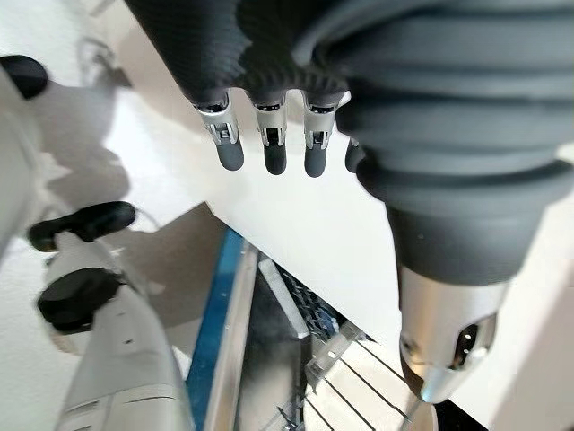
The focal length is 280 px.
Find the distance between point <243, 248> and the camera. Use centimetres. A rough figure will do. 53 centimetres
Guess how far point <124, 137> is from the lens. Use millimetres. 547 millimetres
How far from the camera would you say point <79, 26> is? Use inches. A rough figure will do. 18 inches
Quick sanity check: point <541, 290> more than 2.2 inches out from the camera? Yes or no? yes
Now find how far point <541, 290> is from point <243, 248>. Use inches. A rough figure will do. 18 inches
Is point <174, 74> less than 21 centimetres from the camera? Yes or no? yes
